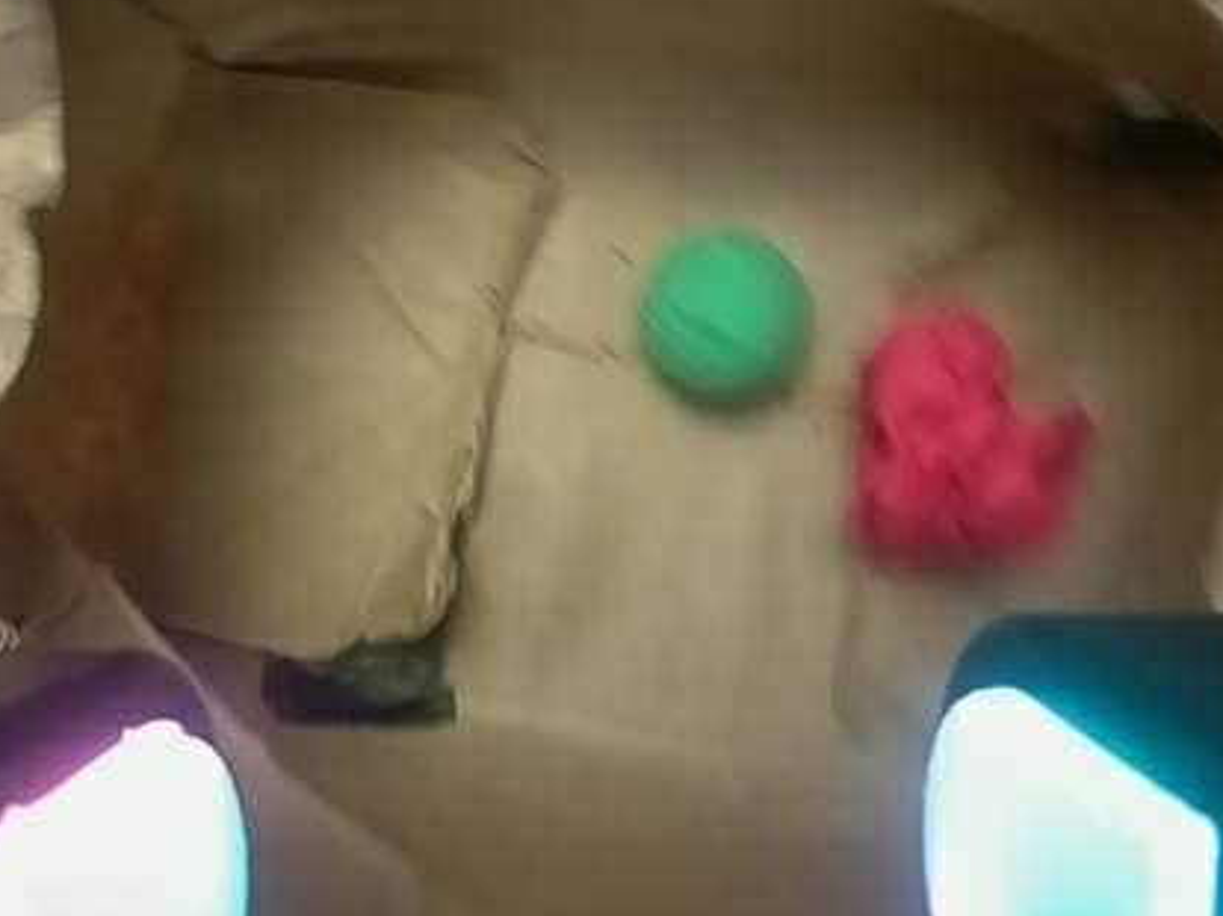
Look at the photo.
Question: the red paper at x=961, y=438, width
Answer: 4.7 centimeters.

Question: For this photo, is the brown paper bag at x=240, y=326 or the red paper at x=961, y=438 closer to the camera?
Answer: The red paper.

Question: please estimate depth for the green ball at x=725, y=314
Answer: 22.6 centimeters.

